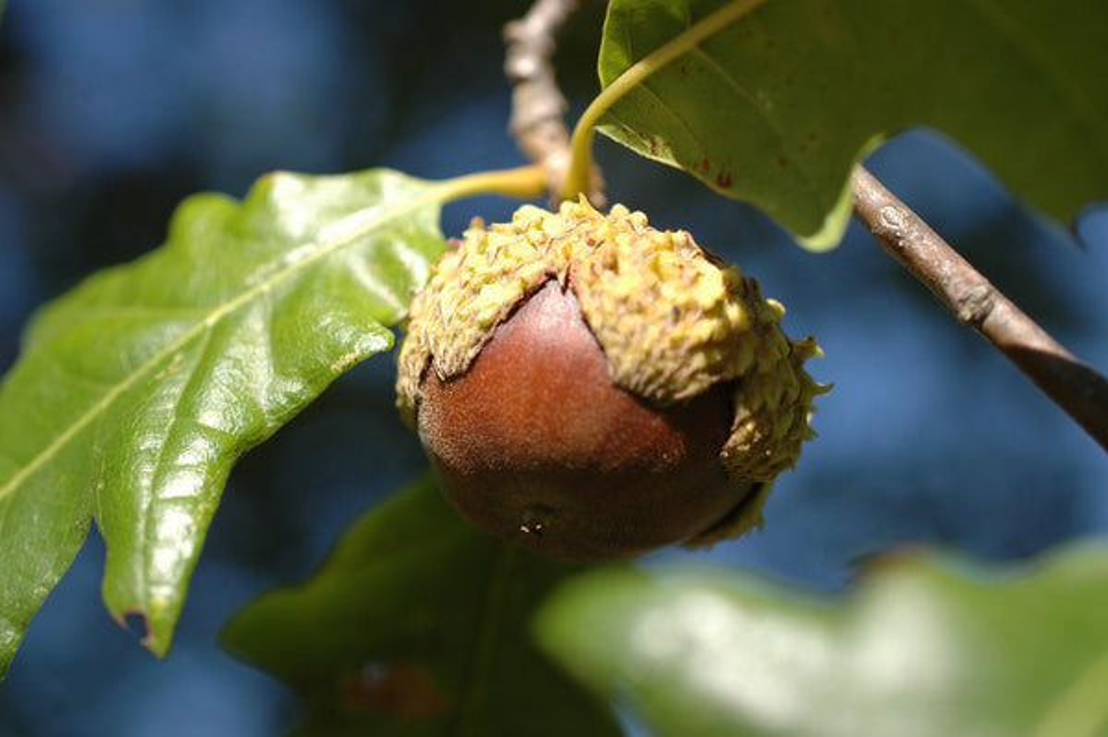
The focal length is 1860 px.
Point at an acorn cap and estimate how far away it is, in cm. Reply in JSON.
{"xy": [630, 324], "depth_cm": 11.8}
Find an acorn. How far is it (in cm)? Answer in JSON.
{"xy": [601, 386], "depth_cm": 11.8}
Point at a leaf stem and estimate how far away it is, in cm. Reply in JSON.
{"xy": [497, 183], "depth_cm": 14.5}
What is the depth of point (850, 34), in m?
0.11
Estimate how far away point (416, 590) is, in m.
0.16
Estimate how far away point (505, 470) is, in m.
0.12
